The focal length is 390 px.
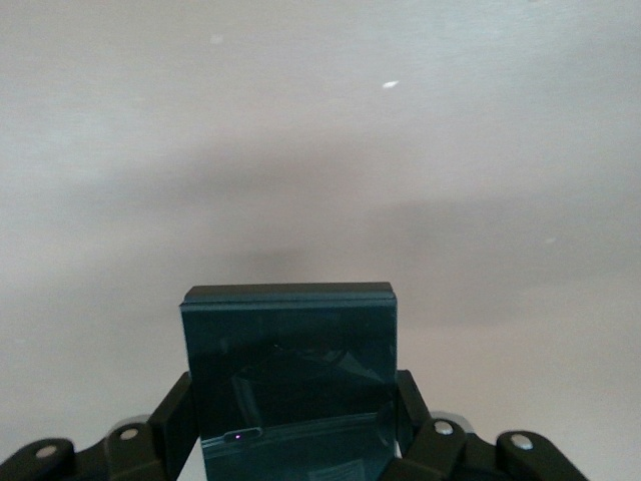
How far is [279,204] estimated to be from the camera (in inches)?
9.52

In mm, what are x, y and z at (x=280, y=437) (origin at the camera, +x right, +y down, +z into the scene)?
(-15, 71, 141)

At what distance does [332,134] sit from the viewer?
22.6 centimetres

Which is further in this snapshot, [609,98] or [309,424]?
[609,98]

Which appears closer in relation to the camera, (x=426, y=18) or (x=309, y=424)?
(x=309, y=424)

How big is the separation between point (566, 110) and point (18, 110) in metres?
0.319

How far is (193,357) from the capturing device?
134 millimetres

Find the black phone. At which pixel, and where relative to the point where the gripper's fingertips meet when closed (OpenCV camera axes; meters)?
[289, 362], offset (-0.001, -0.018, -0.030)

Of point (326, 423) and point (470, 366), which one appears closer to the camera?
point (326, 423)

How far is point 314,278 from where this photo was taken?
25.7cm

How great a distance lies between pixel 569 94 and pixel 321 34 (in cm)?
14.1

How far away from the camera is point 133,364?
0.288m

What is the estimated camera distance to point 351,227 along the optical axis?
0.802 feet

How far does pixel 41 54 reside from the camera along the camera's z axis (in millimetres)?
219

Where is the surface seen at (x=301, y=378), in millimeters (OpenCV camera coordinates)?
(-7, 48, 135)

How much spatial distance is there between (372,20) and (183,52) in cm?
10.5

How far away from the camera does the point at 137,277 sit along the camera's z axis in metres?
0.264

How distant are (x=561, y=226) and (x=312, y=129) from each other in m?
0.164
